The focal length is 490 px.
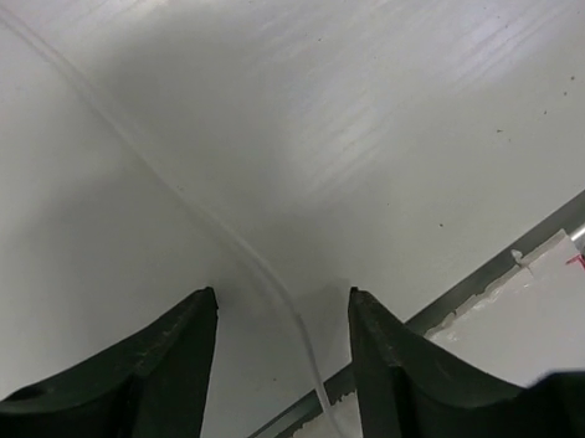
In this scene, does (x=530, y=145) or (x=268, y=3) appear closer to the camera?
(x=268, y=3)

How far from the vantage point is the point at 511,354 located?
0.175m

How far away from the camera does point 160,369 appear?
9.0cm

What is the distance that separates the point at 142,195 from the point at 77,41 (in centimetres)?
4.2

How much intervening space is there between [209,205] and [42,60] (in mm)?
55

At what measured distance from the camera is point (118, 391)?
2.85 inches

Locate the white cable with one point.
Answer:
[149,164]

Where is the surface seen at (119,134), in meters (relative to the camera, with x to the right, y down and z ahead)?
(-0.046, -0.022, 0.131)

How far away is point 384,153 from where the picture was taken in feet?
0.480

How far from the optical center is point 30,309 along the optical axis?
0.142 meters

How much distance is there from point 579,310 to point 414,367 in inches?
4.91

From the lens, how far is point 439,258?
0.162m

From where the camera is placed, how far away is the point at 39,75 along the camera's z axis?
0.402 ft

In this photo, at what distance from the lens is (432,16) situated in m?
0.136

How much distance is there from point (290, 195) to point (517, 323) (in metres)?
0.095

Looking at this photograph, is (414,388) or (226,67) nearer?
(414,388)

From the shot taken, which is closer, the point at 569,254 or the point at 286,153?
the point at 286,153

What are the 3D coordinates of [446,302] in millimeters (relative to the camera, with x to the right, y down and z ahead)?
(54, 29, 168)
